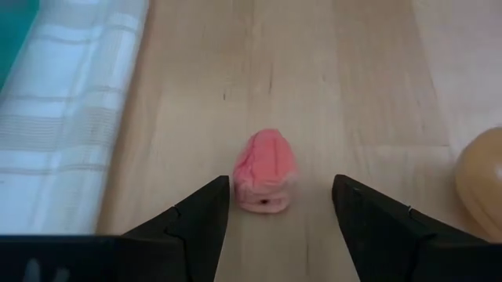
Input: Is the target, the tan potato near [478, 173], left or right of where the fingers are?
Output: Easy: right.
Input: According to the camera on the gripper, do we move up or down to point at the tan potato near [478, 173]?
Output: Camera frame says up.
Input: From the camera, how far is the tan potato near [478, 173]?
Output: I'd estimate 9 centimetres.
